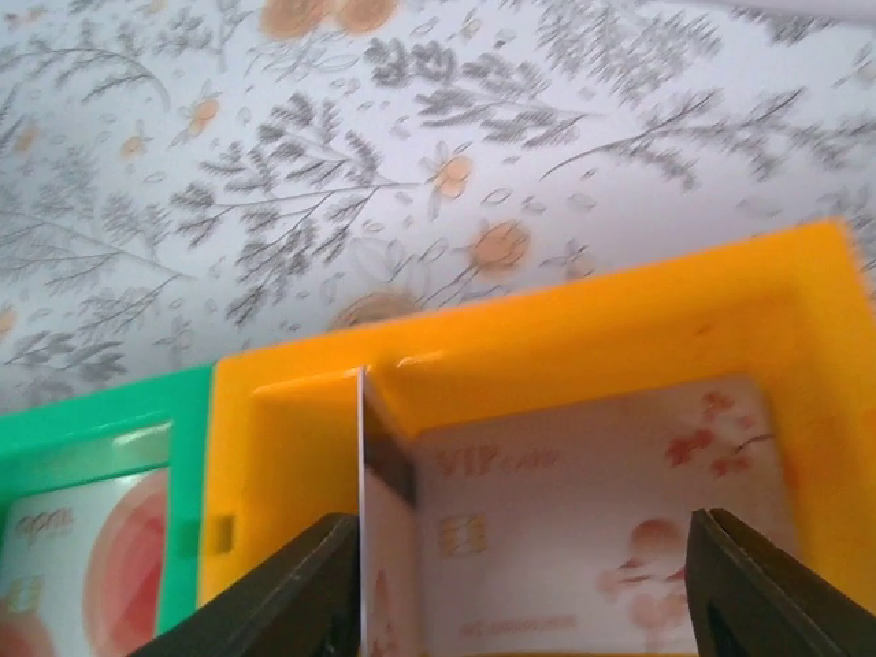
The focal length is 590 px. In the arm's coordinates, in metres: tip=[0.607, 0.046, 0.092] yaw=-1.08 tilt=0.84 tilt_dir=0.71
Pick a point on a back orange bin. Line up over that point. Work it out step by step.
Back orange bin: pixel (754, 308)
Spot straight below the gripper: (577, 547)
Offset right in the picture: about 0.040 m
Offset up in the picture: about 0.038 m
Picture right, in the arm's axes = (cos(yaw), sin(yaw)) = (cos(-1.08), sin(-1.08)) = (0.471, -0.882)
Picture up, in the arm's axes = (-sin(yaw), cos(yaw)) = (0.882, 0.471)
Move = offset right * picture right + offset up * picture up = 0.040 * (0.471, -0.882) + 0.038 * (0.882, 0.471) = (0.052, -0.017) m
New position = tip + move = (0.607, 0.046) + (0.052, -0.017) = (0.659, 0.029) m
Length of the move = sqrt(0.052^2 + (-0.017)^2) = 0.055 m
Lined up to begin with (within 0.02 m)? 0.055 >= 0.02, so no
